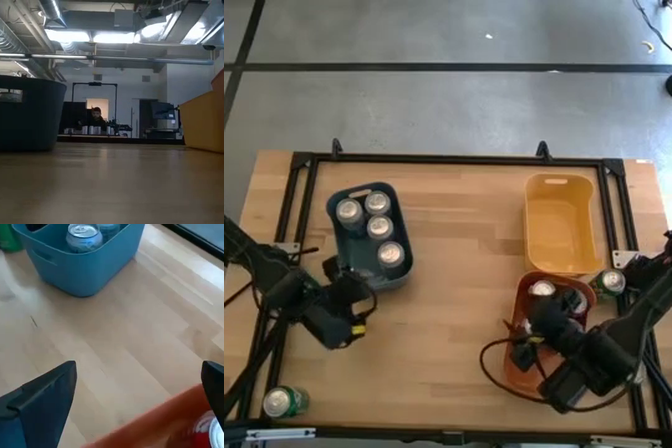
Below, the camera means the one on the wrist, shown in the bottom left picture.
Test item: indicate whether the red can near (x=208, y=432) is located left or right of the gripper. right
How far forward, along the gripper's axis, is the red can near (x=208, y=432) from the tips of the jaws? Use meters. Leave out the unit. 0.046
